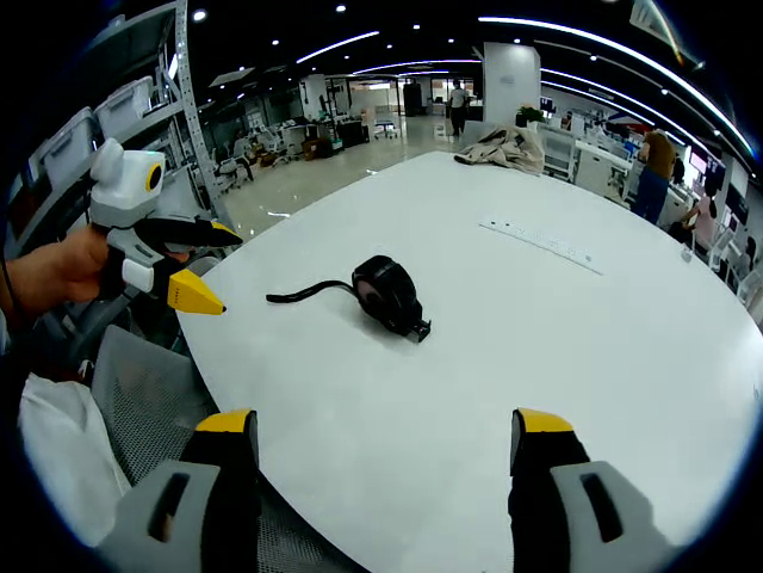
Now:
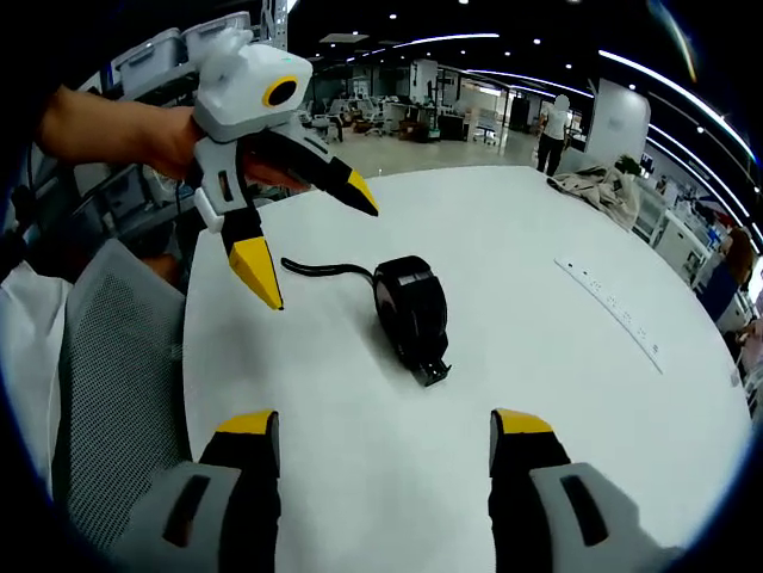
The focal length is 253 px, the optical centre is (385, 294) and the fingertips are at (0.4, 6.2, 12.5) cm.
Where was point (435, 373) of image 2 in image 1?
[422, 330]
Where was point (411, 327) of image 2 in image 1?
[395, 303]
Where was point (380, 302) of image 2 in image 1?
[364, 296]
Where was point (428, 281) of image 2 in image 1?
[394, 268]
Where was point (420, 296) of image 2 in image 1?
[392, 280]
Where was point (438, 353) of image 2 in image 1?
[417, 316]
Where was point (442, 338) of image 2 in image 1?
[416, 305]
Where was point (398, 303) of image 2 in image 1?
[380, 290]
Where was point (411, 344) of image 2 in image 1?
[398, 316]
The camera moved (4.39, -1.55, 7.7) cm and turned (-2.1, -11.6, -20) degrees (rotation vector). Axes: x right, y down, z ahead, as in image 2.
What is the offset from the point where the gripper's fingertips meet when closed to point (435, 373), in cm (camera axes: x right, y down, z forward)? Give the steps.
In image 1: (422, 330)
Lens distortion: too large to triangulate
Depth: about 22.0 cm
Right of the camera: about 4.5 cm
Down from the camera: about 7.1 cm
From the fingertips = (right, down, depth) - fingertips = (4.5, 7.1, 22.0) - (0.4, 6.2, 12.5) = (4.1, 0.9, 9.5) cm
Would the fingertips close on that exact spot? no
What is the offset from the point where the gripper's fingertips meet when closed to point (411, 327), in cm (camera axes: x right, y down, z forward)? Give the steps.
In image 1: (395, 303)
Lens distortion: small
With the camera's turn undone = (395, 303) rotated by (2.1, 11.6, 20) degrees = (444, 306)
Disparity in x = 444 - 411 = 33 px
Pixels from centre = 444 - 385 = 59 px
Depth = (focal length * move right - pixels from centre * move ahead) / disparity = (253 * 4.39 - 59 * 7.7) / 33 = (1110.67 - 454.3) / 33 = 656.37 / 33 = 19.9 cm
Right of the camera = (x - centre x) * depth / focal length = (411 - 385) * 19.9 / 253 = 2.0 cm
Down from the camera = (y - centre y) * depth / focal length = (327 - 294) * 19.9 / 253 = 2.6 cm
From the fingertips = (right, down, depth) - fingertips = (2.0, 2.6, 19.9) - (0.4, 6.2, 12.5) = (1.6, -3.6, 7.4) cm
Would the fingertips close on that exact spot? no
